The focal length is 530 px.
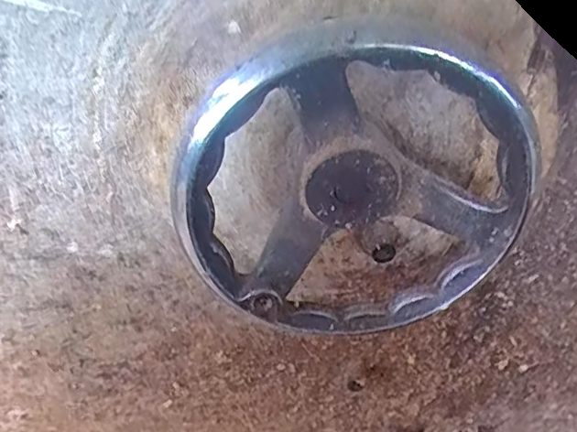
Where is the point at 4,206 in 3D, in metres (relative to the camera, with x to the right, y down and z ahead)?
(-0.161, -0.005, 0.302)

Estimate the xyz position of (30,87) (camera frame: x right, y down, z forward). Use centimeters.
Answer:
(-12.6, -6.3, 26.0)

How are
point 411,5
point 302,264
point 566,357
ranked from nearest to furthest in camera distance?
point 411,5 → point 302,264 → point 566,357

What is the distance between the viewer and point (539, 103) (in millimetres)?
274

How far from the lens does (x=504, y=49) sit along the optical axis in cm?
25.7

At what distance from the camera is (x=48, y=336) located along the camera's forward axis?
36.3 cm

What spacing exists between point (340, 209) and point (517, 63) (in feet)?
0.37

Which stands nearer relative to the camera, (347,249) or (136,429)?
(347,249)

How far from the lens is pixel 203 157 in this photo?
0.22 m

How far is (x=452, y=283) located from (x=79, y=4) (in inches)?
8.52

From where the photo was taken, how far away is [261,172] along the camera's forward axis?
0.964 ft

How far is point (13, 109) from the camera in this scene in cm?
26.8

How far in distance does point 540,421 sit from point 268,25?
38.1cm

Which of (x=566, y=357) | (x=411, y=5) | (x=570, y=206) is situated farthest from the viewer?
(x=566, y=357)

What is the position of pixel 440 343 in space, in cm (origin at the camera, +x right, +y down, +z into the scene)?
(10.8, 9.0, 37.6)

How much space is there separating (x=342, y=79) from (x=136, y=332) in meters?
0.24

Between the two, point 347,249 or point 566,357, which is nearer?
point 347,249

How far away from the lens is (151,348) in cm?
37.5

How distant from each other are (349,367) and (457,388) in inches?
3.44

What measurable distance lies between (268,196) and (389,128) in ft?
0.25

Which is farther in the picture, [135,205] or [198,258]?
[135,205]

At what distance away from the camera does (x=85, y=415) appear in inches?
16.21

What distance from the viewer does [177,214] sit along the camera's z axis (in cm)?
23.8
